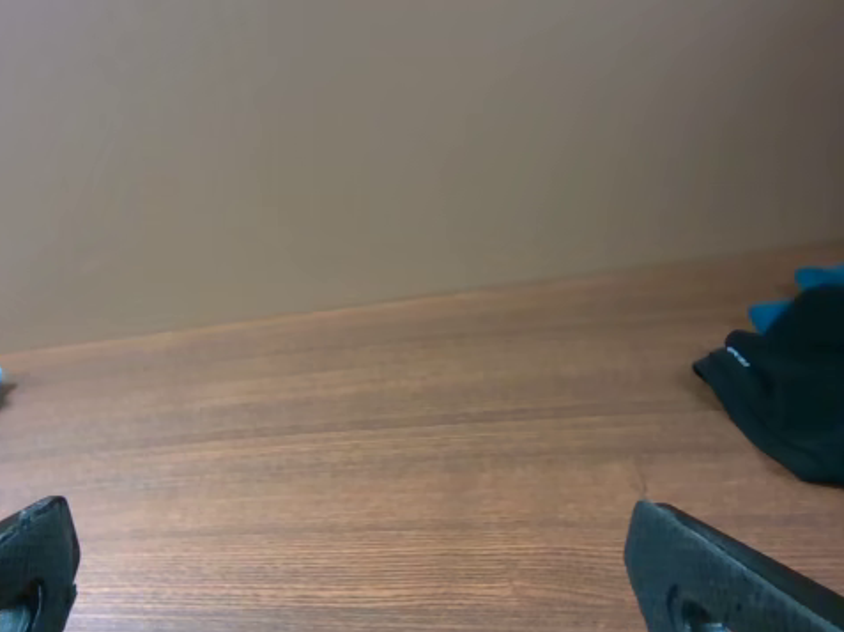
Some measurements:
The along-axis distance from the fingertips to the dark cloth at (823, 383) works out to 8.8in.
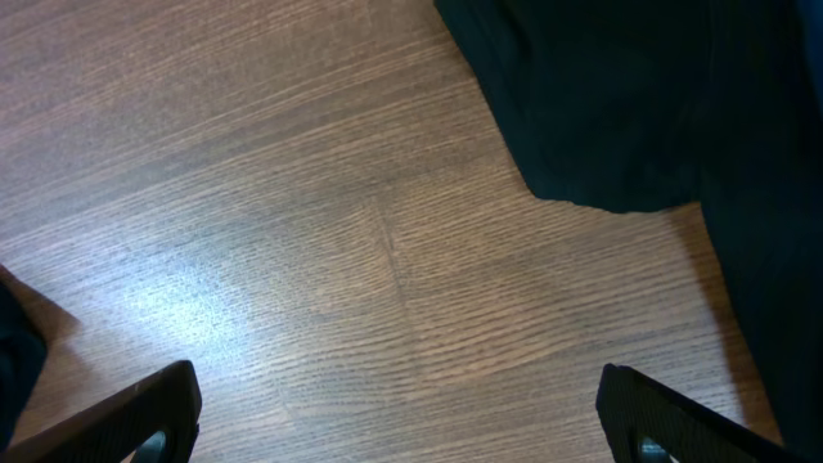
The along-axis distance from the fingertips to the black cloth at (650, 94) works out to 4.7in.
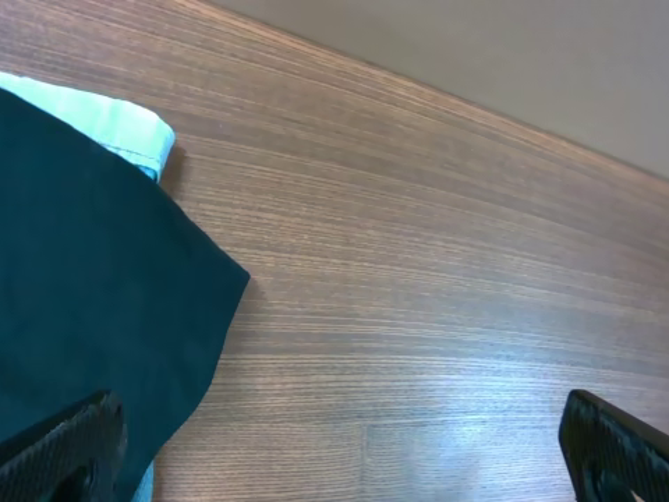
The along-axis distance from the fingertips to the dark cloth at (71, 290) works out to 3.1in.
